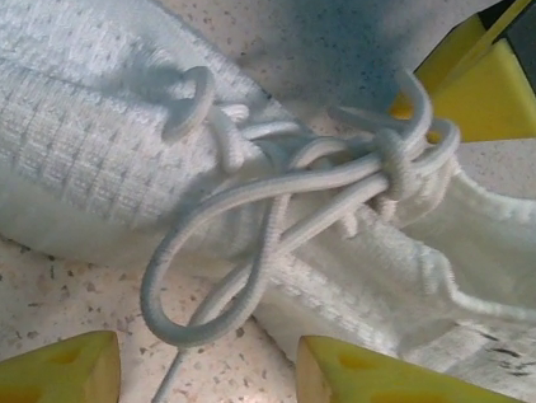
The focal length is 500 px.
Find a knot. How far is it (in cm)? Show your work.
Position in the image: (388, 143)
Edges: (388, 128), (403, 197)
Apparent span = sqrt((403 - 388)^2 + (197 - 128)^2) = 71 px
Physical span ≈ 1.8 cm
Depth = focal length * physical span / apparent span = 500 * 1.8 / 71 = 12.7 cm
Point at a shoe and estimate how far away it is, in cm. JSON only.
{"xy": [38, 89], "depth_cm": 11.0}
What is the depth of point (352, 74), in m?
0.26
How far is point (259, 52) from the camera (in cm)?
22.5
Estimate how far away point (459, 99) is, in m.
0.17
